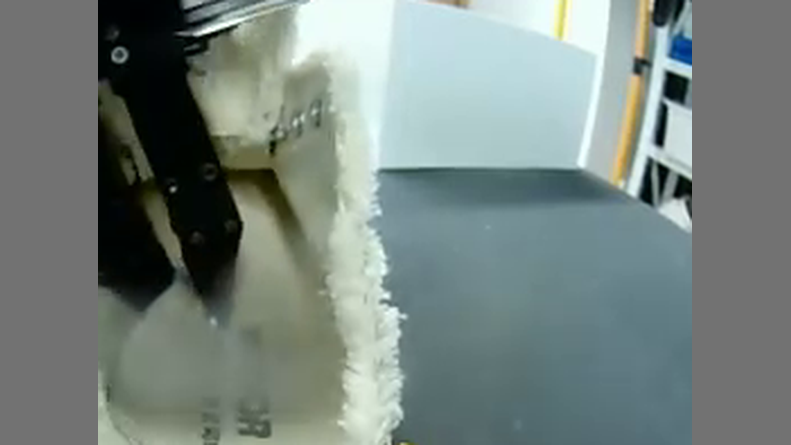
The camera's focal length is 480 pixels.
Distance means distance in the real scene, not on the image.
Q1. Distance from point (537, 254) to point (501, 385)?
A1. Around 0.136 metres

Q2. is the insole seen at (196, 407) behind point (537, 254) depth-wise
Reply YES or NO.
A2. NO

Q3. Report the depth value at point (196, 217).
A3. Around 0.133 metres

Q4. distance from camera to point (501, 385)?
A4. Around 0.177 metres

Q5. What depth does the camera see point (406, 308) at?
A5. Around 0.212 metres

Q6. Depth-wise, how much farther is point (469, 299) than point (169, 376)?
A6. Around 0.118 metres

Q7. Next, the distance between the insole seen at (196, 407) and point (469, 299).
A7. Around 0.151 metres

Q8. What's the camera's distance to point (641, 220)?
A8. Around 0.425 metres

